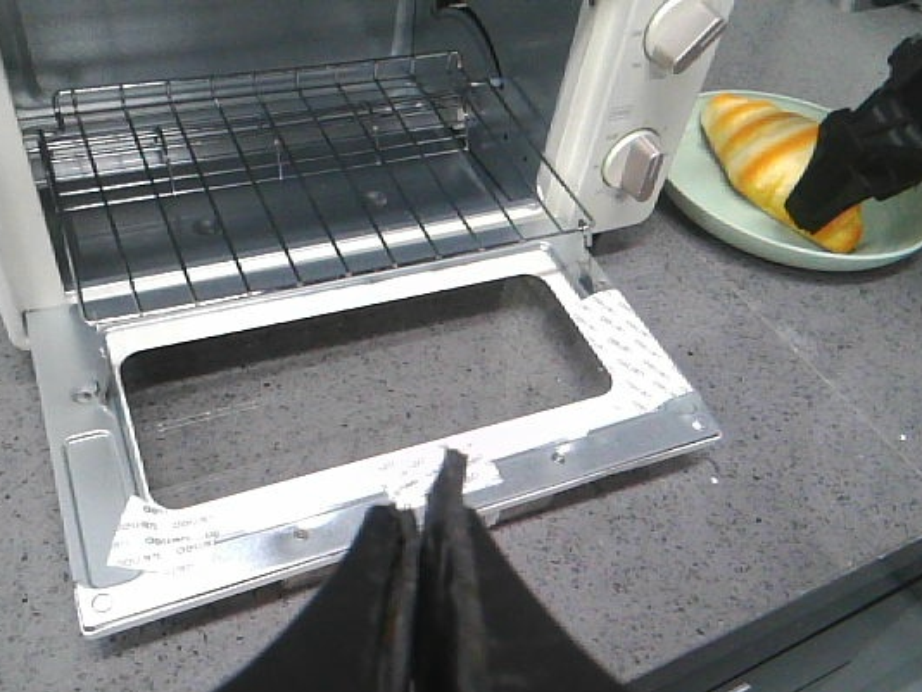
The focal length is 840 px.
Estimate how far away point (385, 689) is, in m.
0.075
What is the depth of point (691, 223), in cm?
56.9
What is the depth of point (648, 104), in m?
0.444
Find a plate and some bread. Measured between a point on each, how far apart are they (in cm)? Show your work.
Plate: at (903, 223), depth ~ 56.8 cm
Bread: at (762, 142), depth ~ 56.8 cm
Gap in the image plane ~ 10.8 cm
Depth gap = 56.8 - 56.8 = 0.0 cm
Straight-line distance = sqrt(gap in the image plane**2 + depth gap**2) = sqrt(10.8**2 + 0.0**2) = 10.8 cm
